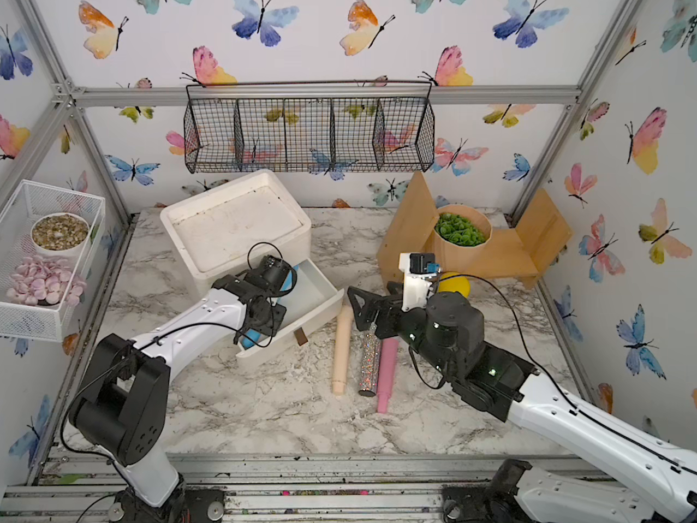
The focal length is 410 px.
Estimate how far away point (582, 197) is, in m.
0.986
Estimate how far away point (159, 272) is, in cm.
110.7
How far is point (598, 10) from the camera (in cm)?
83.6
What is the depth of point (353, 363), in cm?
93.9
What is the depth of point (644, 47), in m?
0.802
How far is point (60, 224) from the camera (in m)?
0.738
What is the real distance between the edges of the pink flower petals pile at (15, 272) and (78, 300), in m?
0.098
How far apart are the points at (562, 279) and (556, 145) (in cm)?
34.6
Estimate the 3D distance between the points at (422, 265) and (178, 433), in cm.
60.4
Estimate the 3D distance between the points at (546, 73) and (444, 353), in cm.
75.4
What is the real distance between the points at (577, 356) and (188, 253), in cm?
95.1
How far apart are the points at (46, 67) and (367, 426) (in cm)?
101.8
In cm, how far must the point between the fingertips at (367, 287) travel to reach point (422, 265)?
14.2
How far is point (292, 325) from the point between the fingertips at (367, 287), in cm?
19.0
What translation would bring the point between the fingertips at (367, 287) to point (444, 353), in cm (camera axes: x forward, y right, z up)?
-15.6, 8.4, -8.2
